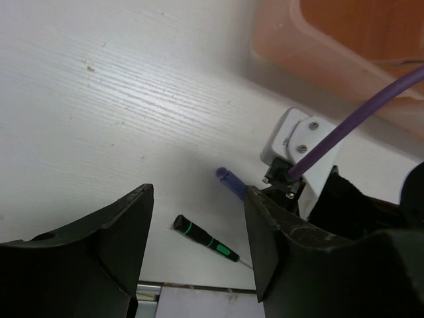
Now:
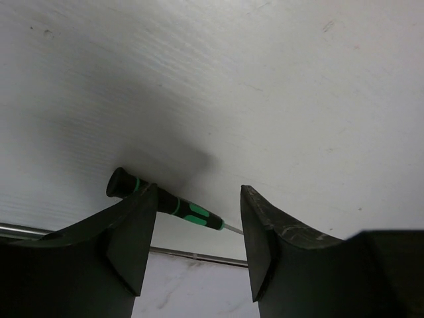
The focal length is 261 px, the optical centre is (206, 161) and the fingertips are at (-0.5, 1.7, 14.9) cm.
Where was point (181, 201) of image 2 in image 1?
[213, 240]
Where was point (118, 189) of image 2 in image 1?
[181, 226]
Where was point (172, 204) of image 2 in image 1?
[207, 238]
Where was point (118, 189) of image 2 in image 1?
[182, 226]
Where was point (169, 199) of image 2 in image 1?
[205, 235]
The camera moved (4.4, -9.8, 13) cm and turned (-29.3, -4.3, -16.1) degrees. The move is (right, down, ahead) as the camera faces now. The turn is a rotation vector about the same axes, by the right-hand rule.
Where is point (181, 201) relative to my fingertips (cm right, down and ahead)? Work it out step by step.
Same point in image 1: (213, 240)
Lens distortion: small
With the camera's turn undone = (213, 240) rotated by (29.3, 4.3, 16.1) degrees = (229, 107)
Disparity in y = 107 - 201 = -94 px
Pixels from centre = 107 - 161 = -54 px
Depth = (focal length × move down - pixels from centre × move ahead) / disparity = (261 × (-9.8) - (-54) × 13) / (-94) = (-2557.8 - (-702)) / (-94) = -1855.8 / (-94) = 19.7 cm
Right of the camera = (x - centre x) × depth / focal length = (181 - 206) × 19.7 / 261 = -1.9 cm
Down from the camera = (y - centre y) × depth / focal length = (201 - 161) × 19.7 / 261 = 3.0 cm
From the fingertips = (right, down, depth) - fingertips = (-1.9, 3.0, 19.7) - (-0.5, 1.7, 14.9) = (-1.4, 1.3, 4.8) cm
Would the fingertips close on that exact spot? no
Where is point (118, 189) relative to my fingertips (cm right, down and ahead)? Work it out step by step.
Same point in image 1: (181, 226)
Lens distortion: small
With the camera's turn undone = (181, 226) rotated by (29.3, 4.3, 16.1) degrees = (203, 84)
Disparity in y = 84 - 189 = -105 px
Pixels from centre = 84 - 161 = -77 px
Depth = (focal length × move down - pixels from centre × move ahead) / disparity = (261 × (-9.8) - (-77) × 13) / (-105) = (-2557.8 - (-1001)) / (-105) = -1556.8 / (-105) = 14.8 cm
Right of the camera = (x - centre x) × depth / focal length = (118 - 206) × 14.8 / 261 = -5.0 cm
Down from the camera = (y - centre y) × depth / focal length = (189 - 161) × 14.8 / 261 = 1.6 cm
From the fingertips = (right, down, depth) - fingertips = (-5.0, 1.6, 14.8) - (-0.5, 1.7, 14.9) = (-4.5, -0.1, -0.1) cm
Would the fingertips close on that exact spot? maybe
